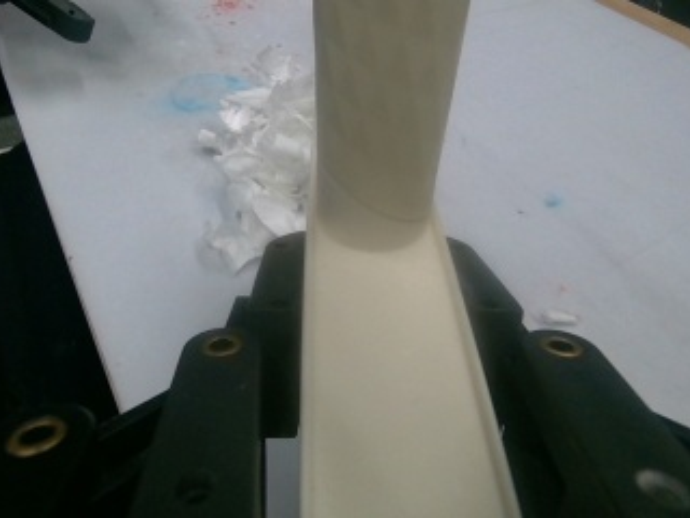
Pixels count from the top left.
is the spot at (x=606, y=309) nearer to camera compared to the spot at (x=488, y=173)
Return a boolean.
true

what's the real distance the spot at (x=59, y=322) to the spot at (x=197, y=124)
Answer in cm.
13.2 centimetres

What's the camera's distance to the spot at (x=197, y=124)? Answer in cm.
26.5 centimetres

Check: the spot at (x=408, y=264) nearer than 4 centimetres to camera? Return a boolean.
false

For this image, determine the depth of the spot at (x=59, y=322). Answer in cm.
24.3 centimetres

Please identify which of the spot at (x=387, y=182) and the spot at (x=635, y=415) is nearest the camera.
the spot at (x=635, y=415)

Find the real distance, not the image one, between the spot at (x=606, y=309) and the spot at (x=408, y=264). Answer in cm.
15.8 centimetres

